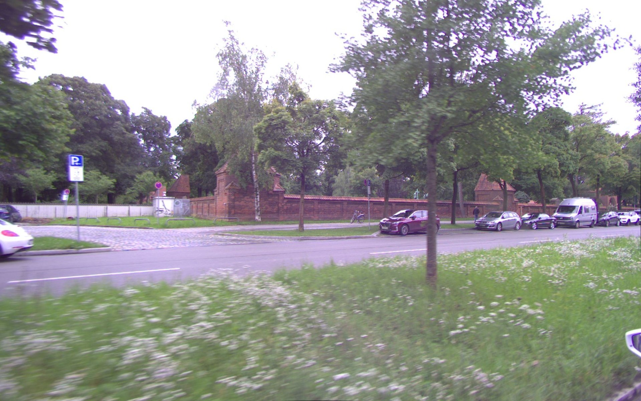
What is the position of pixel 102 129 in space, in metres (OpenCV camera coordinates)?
(-33.18, -10.59, 49.58)

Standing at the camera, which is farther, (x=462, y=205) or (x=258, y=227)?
(x=462, y=205)

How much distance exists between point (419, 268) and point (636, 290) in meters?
3.01

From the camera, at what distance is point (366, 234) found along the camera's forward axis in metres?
18.8

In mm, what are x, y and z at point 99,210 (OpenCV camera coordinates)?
(-26639, 825, 39131)

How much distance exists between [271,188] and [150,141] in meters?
38.1

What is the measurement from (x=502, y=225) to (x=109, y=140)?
199 feet

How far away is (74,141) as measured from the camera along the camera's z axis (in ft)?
154

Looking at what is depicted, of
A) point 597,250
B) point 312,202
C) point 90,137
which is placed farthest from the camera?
point 90,137

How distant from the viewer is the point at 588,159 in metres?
36.2

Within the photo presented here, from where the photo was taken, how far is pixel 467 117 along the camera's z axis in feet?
16.7

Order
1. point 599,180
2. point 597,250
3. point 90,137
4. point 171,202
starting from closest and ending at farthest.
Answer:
point 597,250 < point 171,202 < point 599,180 < point 90,137

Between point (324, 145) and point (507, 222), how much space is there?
1734 cm

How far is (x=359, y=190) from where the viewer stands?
42062 millimetres

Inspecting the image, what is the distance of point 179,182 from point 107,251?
171 ft

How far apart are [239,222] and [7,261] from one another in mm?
14688

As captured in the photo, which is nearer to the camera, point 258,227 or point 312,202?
point 258,227

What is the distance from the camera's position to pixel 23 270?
7994 millimetres

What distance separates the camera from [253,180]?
24727 millimetres

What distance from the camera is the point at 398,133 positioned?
452 centimetres

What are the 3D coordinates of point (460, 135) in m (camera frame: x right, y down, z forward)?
(2.28, -1.07, 5.46)

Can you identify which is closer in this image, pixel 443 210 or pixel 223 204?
pixel 223 204

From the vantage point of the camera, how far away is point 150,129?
182 feet
